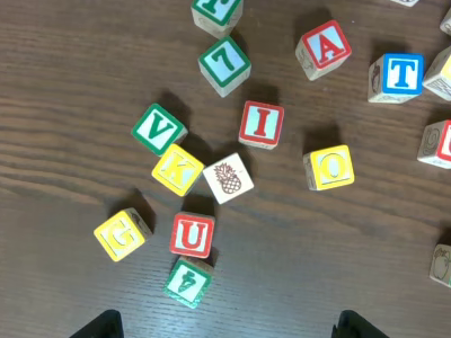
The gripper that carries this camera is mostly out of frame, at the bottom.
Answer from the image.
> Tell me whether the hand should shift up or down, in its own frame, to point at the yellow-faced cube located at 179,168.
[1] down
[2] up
1
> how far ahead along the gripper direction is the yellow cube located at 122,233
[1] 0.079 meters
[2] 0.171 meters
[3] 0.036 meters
2
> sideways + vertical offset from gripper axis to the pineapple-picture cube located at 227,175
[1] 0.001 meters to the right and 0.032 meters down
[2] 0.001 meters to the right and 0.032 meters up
1
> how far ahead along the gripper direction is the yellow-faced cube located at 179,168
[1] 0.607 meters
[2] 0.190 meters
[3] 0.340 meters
2
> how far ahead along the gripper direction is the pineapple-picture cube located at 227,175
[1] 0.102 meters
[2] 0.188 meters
2
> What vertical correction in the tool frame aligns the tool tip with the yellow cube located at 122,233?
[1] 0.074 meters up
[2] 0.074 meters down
2
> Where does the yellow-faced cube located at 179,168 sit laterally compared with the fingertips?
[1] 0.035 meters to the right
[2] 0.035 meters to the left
2
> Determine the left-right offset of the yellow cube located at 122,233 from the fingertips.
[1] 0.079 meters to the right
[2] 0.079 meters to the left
2
